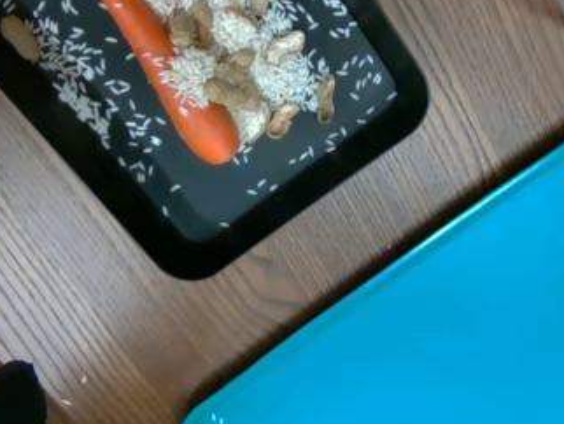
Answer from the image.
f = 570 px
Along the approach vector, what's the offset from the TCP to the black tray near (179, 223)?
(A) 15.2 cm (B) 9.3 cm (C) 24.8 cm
C
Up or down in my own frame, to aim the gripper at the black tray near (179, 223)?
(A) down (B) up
A
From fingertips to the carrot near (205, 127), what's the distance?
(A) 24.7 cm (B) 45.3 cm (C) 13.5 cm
A
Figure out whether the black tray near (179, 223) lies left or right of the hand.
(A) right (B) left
B
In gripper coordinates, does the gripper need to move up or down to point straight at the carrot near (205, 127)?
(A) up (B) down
B
